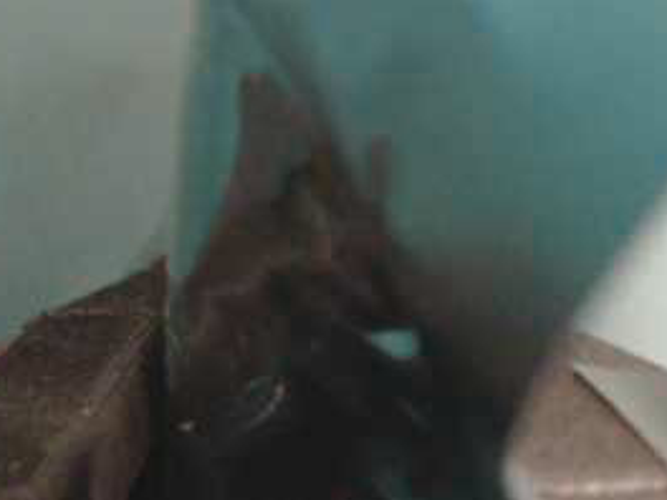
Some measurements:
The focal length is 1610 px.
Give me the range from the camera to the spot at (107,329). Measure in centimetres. 12.0 cm from the camera.
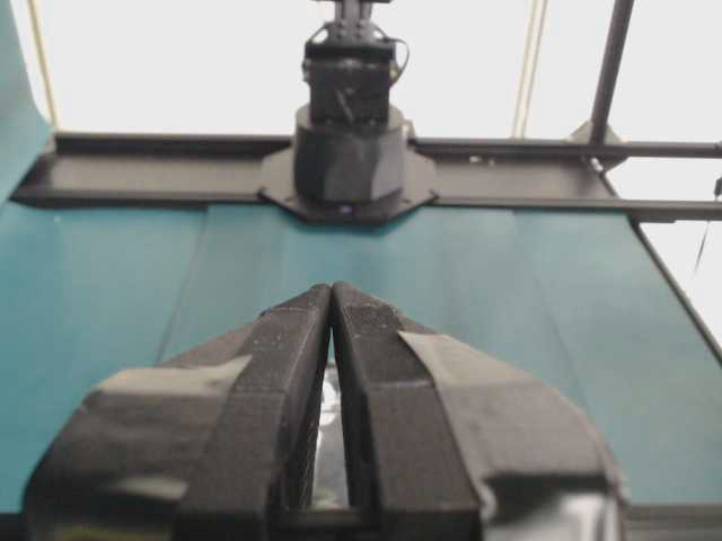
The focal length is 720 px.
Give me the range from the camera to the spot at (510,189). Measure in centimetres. 82.3 cm from the camera.
